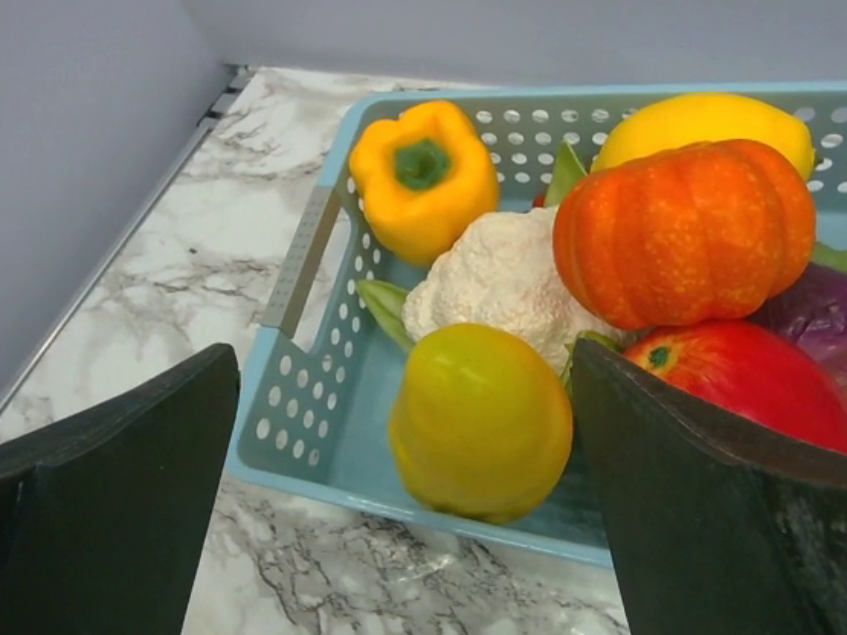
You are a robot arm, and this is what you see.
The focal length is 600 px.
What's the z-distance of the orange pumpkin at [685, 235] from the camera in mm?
174 mm.
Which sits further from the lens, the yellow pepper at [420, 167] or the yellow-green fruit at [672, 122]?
The yellow pepper.
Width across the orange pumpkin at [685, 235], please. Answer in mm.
54 mm.
